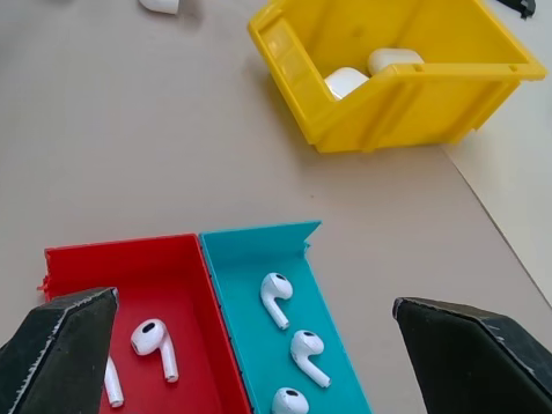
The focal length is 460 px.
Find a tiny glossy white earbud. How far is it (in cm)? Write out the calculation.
Pixel: (306, 344)
Edge pixels: (303, 331), (313, 381)
Size in the image = √((313 - 303)² + (381 - 331)²) = 51 px
True size ≈ 2.5 cm
Distance = focal length × true size / size in the image = 460 × 2.5 / 51 = 22.5 cm
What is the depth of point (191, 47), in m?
0.346
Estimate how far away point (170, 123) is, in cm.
29.9
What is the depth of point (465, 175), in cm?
35.4
